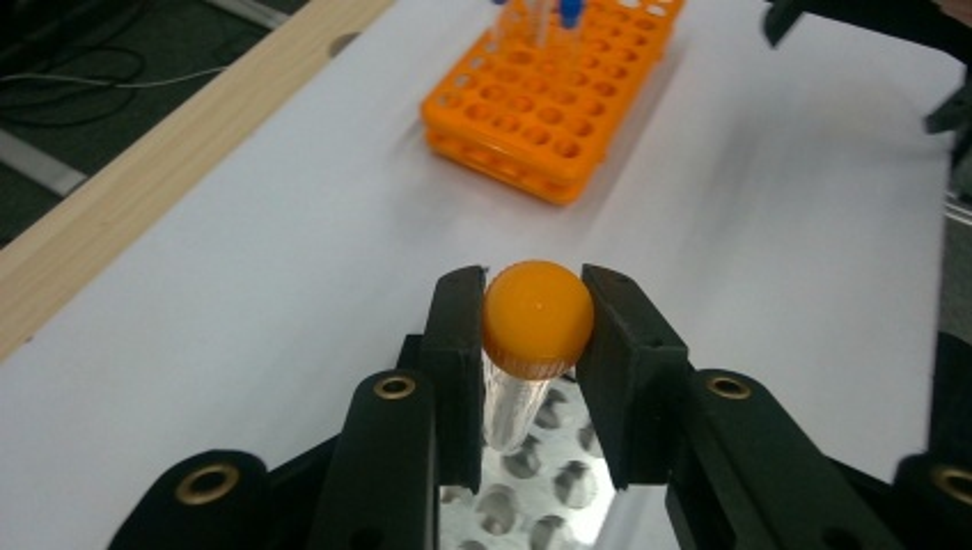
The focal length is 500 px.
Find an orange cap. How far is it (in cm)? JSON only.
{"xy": [537, 305], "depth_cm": 8.5}
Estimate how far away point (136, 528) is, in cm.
4.9
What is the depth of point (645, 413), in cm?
7.5
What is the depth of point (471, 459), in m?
0.078
